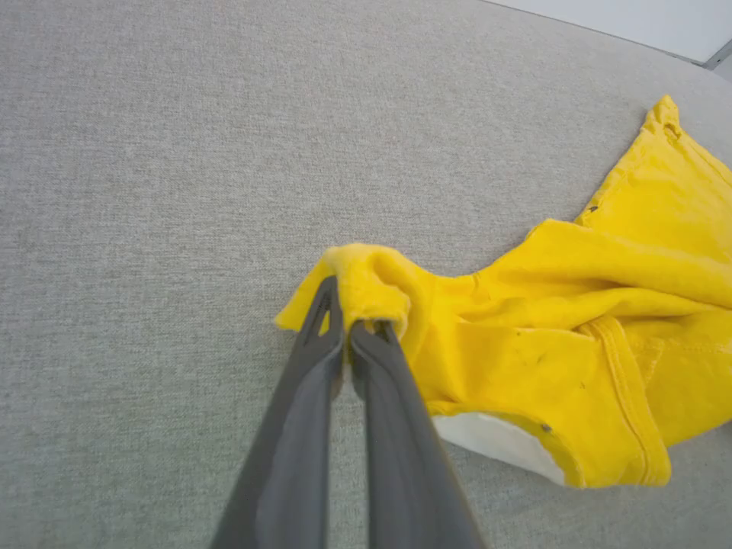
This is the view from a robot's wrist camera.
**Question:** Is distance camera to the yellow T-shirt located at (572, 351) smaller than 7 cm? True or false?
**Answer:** false

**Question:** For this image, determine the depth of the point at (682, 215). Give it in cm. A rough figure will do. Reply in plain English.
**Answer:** Looking through the camera, the point at (682, 215) is about 27 cm away.

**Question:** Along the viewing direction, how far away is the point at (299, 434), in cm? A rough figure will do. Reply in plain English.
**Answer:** From the lens, the point at (299, 434) is about 6 cm away.

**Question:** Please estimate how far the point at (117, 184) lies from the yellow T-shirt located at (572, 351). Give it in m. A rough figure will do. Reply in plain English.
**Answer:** From the point at (117, 184) to the yellow T-shirt located at (572, 351) it is 0.21 m.

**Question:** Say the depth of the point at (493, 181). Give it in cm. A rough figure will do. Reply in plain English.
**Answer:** The point at (493, 181) appears at a camera distance of 22 cm.

